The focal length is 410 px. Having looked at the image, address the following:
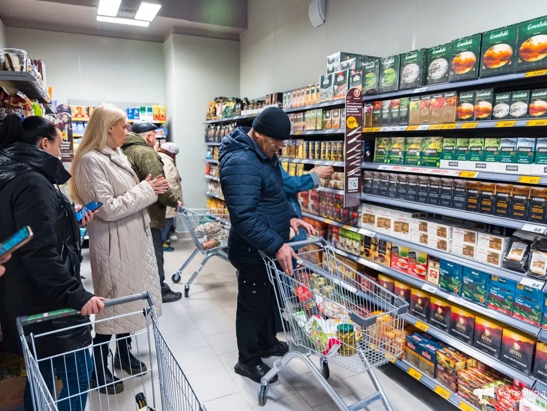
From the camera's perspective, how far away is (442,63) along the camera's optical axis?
107 inches

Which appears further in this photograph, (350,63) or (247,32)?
(247,32)

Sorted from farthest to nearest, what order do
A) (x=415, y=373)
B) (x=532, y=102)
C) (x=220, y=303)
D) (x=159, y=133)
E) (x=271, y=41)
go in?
(x=159, y=133) → (x=271, y=41) → (x=220, y=303) → (x=415, y=373) → (x=532, y=102)

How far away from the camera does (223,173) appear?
255 centimetres

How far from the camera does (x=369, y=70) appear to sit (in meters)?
3.28

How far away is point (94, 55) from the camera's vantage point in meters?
7.18

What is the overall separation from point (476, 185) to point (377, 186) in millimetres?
850

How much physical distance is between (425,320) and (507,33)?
6.35ft

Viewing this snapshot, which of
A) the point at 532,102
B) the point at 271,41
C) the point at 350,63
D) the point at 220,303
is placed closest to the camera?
the point at 532,102

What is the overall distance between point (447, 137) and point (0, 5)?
643cm

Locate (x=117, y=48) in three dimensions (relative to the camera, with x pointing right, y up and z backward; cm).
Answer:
(-281, 283, -732)

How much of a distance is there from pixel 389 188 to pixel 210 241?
2.28 m

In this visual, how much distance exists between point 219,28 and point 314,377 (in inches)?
237

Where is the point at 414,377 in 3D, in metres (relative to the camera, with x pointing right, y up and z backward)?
(1.04, -1.27, -3.04)

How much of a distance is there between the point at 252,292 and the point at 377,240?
3.92 ft

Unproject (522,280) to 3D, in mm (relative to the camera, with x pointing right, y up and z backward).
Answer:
(1382, -413, -2300)

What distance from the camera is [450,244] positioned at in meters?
2.80

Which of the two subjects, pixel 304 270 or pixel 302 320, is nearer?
pixel 302 320

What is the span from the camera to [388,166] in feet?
10.3

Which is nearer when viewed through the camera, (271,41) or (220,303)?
(220,303)

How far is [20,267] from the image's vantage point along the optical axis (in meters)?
1.79

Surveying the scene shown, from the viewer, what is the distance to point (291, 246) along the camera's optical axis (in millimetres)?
2726

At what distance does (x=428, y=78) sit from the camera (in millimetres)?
2842
